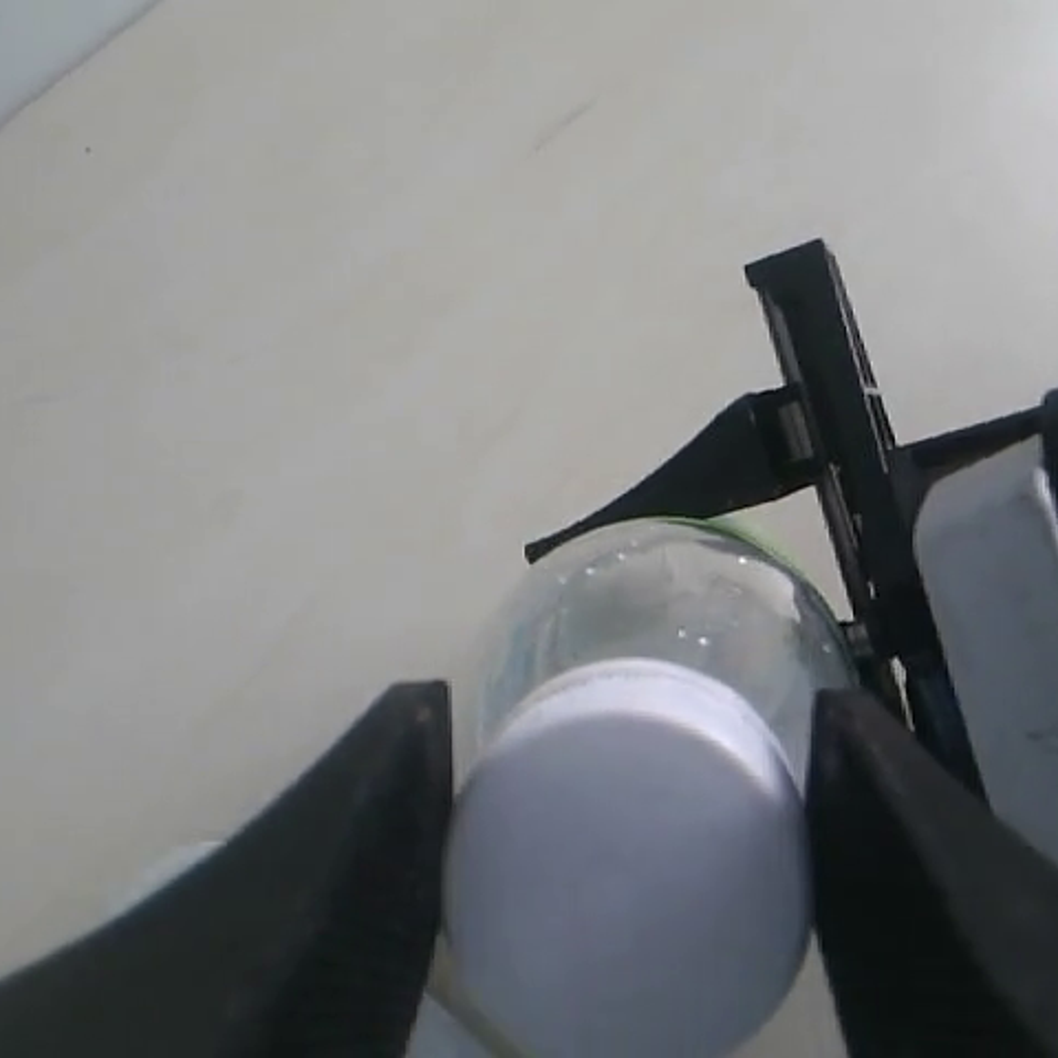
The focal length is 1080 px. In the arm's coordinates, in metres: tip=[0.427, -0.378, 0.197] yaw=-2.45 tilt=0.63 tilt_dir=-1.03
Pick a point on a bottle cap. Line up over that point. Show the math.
Bottle cap: pixel (633, 880)
Where the gripper would land: (558, 767)
Offset right in the picture: about -0.005 m (measured in the arm's xy plane; from this camera angle, the point appears right of the landing spot)
Offset up in the picture: about -0.009 m
Picture right, in the arm's axes = (cos(yaw), sin(yaw)) = (cos(-2.45), sin(-2.45)) = (-0.770, -0.638)
Picture up, in the arm's axes = (-sin(yaw), cos(yaw)) = (0.638, -0.770)
Move = offset right * picture right + offset up * picture up = -0.005 * (-0.770, -0.638) + (-0.009) * (0.638, -0.770) = (-0.002, 0.010) m
Goal = tip + move = (0.427, -0.378) + (-0.002, 0.010) = (0.425, -0.368) m
Distance to move = sqrt((-0.002)^2 + 0.010^2) = 0.010 m
Already lined up (within 0.02 m)? 0.010 < 0.02, so yes
